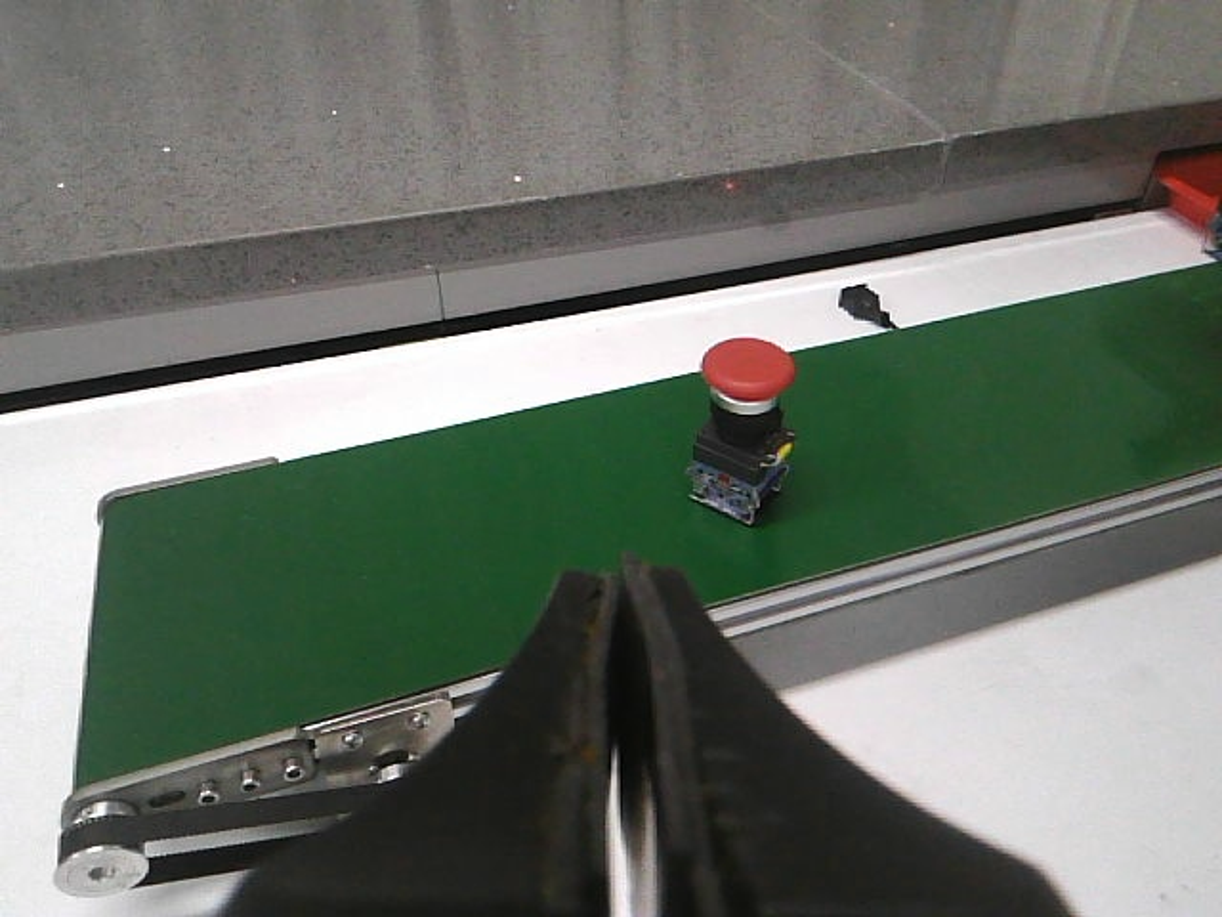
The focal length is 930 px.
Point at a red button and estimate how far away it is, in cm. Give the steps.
Position in the image: (745, 367)
Edge pixels: (701, 369), (795, 369)
Span in pixels = 795 − 701 = 94 px
Real span ≈ 3.6 cm
Depth = focal length × real span / span in pixels = 930 × 3.6 / 94 = 35.6 cm
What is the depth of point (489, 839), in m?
0.06
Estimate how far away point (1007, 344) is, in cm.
51.5
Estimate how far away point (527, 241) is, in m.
0.62
